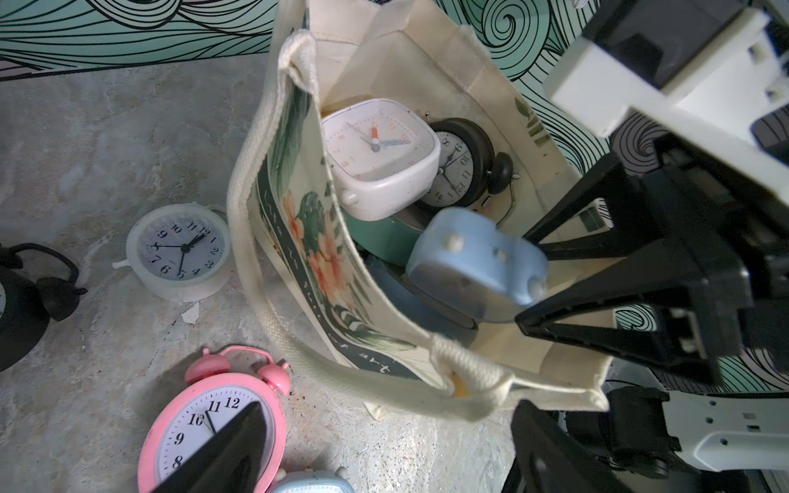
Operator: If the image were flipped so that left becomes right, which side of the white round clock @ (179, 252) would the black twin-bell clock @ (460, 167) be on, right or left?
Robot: Left.
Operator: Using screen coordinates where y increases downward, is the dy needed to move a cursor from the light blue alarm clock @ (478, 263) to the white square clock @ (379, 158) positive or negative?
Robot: Negative.
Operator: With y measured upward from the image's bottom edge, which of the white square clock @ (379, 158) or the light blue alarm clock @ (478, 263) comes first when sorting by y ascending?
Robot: The light blue alarm clock.
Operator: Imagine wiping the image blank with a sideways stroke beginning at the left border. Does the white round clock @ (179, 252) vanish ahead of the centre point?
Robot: Yes.
